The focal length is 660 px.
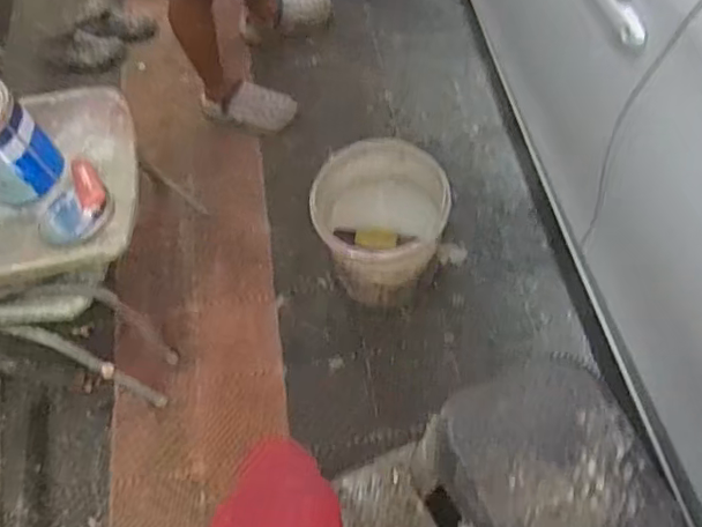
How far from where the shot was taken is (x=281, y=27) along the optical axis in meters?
2.044

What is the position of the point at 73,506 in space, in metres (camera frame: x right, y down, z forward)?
(-0.608, 0.533, 1.469)

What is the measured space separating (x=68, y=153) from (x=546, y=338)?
45.00 inches

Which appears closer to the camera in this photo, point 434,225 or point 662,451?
point 662,451

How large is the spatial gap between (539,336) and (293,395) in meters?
0.602

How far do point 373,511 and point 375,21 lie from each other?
1.563 meters

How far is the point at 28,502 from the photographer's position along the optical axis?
1474 mm

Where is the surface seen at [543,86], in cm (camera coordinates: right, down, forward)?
(41.5, -38.1, 141.2)

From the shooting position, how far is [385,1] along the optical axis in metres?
2.134

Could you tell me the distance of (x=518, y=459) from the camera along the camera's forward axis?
0.856m

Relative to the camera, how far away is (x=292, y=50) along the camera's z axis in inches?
80.69

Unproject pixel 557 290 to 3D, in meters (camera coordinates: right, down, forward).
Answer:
(0.500, 0.066, 1.590)

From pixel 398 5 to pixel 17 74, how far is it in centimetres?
119.4

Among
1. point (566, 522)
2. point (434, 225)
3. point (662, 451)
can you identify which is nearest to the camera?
point (566, 522)

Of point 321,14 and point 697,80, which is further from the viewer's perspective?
point 321,14

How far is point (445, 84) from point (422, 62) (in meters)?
0.126

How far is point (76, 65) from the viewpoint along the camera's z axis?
6.754 ft

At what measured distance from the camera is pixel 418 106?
1.962 m

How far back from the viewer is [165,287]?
1740 millimetres

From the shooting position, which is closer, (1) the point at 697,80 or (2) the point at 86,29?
(1) the point at 697,80

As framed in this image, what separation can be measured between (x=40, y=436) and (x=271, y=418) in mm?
531

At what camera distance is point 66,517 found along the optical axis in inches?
57.33

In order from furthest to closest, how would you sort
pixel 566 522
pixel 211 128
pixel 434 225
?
pixel 211 128, pixel 434 225, pixel 566 522
